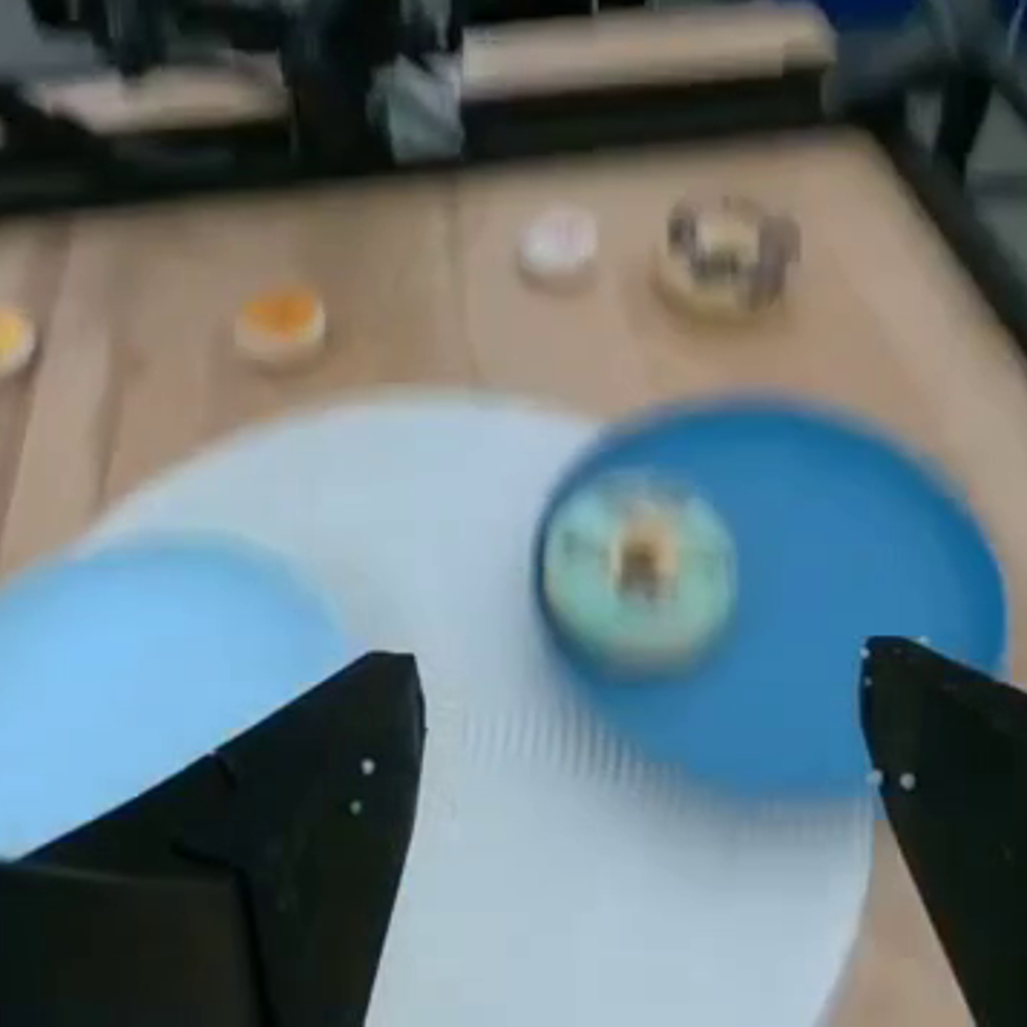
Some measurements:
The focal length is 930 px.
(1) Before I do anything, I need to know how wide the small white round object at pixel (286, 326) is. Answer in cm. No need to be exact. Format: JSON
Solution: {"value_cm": 5}
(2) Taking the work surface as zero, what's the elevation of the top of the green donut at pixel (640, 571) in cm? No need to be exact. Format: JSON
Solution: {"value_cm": 4}
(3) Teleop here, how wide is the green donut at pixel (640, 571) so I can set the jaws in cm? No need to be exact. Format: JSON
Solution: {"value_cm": 8}
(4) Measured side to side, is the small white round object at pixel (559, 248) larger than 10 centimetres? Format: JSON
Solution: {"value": false}
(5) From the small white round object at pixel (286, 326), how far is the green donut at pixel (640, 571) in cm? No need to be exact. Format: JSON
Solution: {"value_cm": 26}
